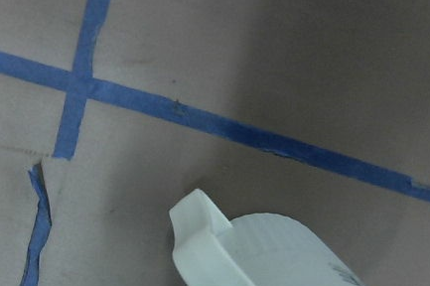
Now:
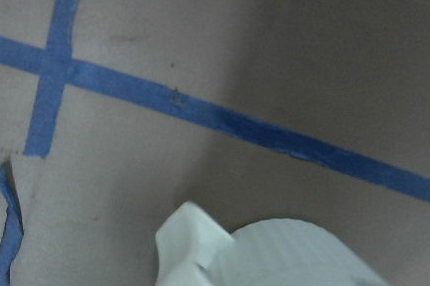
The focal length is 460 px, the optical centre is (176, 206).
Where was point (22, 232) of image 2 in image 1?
[50, 223]
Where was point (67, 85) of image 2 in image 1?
[88, 100]
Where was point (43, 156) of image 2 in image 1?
[68, 158]
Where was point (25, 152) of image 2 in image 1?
[54, 155]
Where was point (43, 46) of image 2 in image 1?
[69, 68]
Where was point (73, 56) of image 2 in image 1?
[94, 76]
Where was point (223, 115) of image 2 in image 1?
[217, 121]
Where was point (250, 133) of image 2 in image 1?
[240, 136]
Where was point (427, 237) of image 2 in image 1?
[395, 223]
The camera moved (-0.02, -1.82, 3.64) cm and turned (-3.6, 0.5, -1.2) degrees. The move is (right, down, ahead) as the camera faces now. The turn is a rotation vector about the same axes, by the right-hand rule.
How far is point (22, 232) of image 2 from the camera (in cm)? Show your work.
Same point in image 1: (50, 223)
Lens distortion: small
Without the rotation = (50, 223) rotated by (3.6, -0.5, 1.2) degrees = (46, 191)
Disparity in y = 191 - 232 = -41 px
Pixels from centre = 191 - 206 = -15 px
Depth = (focal length * move down - pixels from centre * move ahead) / disparity = (460 * (-1.82) - (-15) * 3.64) / (-41) = (-837.2 - (-54.6)) / (-41) = -782.6 / (-41) = 19.1 cm
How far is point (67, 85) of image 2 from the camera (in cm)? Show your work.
Same point in image 1: (88, 100)
Lens distortion: small
Without the rotation = (88, 100) rotated by (3.6, -0.5, 1.2) degrees = (85, 67)
Disparity in x = 85 - 67 = 18 px
Pixels from centre = 85 - 176 = -91 px
Depth = (focal length * move right - pixels from centre * move ahead) / disparity = (460 * (-0.02) - (-91) * 3.64) / 18 = (-9.2 - (-331.24)) / 18 = 322.04 / 18 = 17.9 cm
